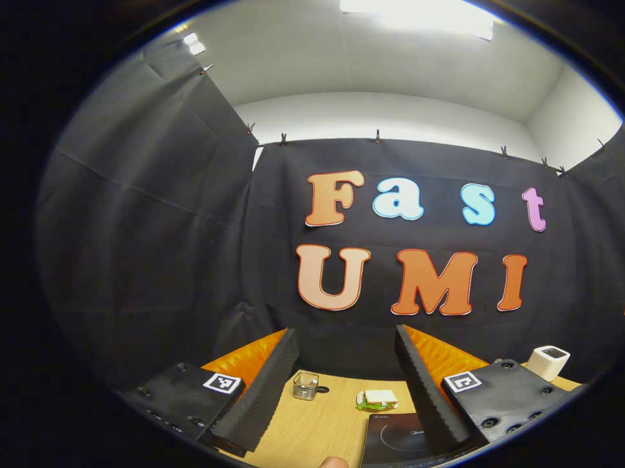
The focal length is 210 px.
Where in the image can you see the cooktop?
(395, 437)

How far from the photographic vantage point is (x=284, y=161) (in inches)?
45.84

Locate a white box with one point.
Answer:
(548, 361)

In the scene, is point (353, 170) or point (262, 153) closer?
point (353, 170)

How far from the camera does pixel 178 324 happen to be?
0.539 m

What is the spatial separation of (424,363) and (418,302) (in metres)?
0.768

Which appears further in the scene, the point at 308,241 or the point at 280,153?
the point at 280,153

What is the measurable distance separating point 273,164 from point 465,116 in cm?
234.2

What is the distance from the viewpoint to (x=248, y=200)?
1.074 metres

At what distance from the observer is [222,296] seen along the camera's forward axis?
2.660 ft

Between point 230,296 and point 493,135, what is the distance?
2.923 m

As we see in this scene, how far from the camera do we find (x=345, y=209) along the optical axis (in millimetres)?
947

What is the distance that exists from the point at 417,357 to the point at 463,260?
0.827 metres

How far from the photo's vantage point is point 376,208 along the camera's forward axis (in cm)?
89.8

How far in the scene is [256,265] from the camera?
978 millimetres

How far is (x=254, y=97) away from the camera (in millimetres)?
2439

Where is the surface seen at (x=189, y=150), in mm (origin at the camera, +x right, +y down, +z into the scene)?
(-462, -342, 610)

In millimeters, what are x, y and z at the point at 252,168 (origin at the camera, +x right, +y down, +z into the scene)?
(-367, -436, 1148)

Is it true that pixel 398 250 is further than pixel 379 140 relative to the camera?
No
